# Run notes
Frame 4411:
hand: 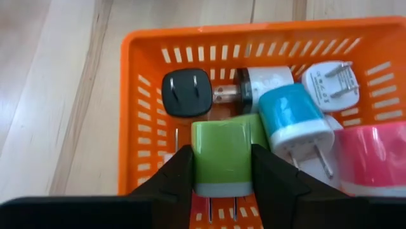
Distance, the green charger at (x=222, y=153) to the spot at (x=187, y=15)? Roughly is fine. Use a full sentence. The vector from the green charger at (x=222, y=153) to the spot at (x=187, y=15) has a length of 132 mm.
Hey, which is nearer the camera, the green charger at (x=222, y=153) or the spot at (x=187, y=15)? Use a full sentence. Between the green charger at (x=222, y=153) and the spot at (x=187, y=15), the one that comes first in depth is the green charger at (x=222, y=153).
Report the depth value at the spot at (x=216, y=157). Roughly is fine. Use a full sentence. In camera coordinates, the spot at (x=216, y=157) has a depth of 86 mm.
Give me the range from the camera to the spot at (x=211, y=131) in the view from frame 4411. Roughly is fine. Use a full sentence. The spot at (x=211, y=131) in the view from frame 4411 appears at a camera distance of 88 mm.
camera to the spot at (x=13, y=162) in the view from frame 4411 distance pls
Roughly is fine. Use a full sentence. Seen from the camera, the spot at (x=13, y=162) in the view from frame 4411 lies at a depth of 151 mm.
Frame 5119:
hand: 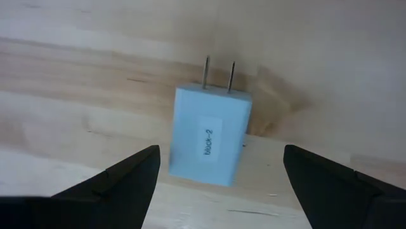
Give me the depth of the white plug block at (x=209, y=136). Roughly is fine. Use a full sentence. In camera coordinates, the white plug block at (x=209, y=136) has a depth of 93 mm.
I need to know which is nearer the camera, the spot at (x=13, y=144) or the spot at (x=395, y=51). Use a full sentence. Looking at the spot at (x=13, y=144) and the spot at (x=395, y=51), what sits nearer the lens is the spot at (x=395, y=51).
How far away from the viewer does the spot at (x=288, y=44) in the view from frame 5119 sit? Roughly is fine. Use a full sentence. The spot at (x=288, y=44) in the view from frame 5119 appears at a camera distance of 101 mm.
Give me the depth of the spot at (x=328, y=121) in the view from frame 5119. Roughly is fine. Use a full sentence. The camera's distance to the spot at (x=328, y=121) in the view from frame 5119 comes out to 108 mm.
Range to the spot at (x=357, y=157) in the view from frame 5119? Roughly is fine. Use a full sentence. The estimated depth of the spot at (x=357, y=157) in the view from frame 5119 from the camera is 112 mm.
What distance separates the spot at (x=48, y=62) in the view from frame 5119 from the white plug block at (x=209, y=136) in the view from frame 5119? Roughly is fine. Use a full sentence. The spot at (x=48, y=62) in the view from frame 5119 and the white plug block at (x=209, y=136) in the view from frame 5119 are 105 mm apart.
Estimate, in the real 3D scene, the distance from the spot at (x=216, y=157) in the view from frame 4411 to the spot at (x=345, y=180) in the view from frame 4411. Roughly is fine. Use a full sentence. The actual distance between the spot at (x=216, y=157) in the view from frame 4411 and the spot at (x=345, y=180) in the view from frame 4411 is close to 73 mm.
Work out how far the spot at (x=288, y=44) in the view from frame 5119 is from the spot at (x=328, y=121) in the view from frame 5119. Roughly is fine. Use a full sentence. As the crow flies, the spot at (x=288, y=44) in the view from frame 5119 to the spot at (x=328, y=121) in the view from frame 5119 is 46 mm.
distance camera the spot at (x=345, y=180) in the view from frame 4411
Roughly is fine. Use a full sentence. The scene depth at the spot at (x=345, y=180) in the view from frame 4411 is 106 mm.
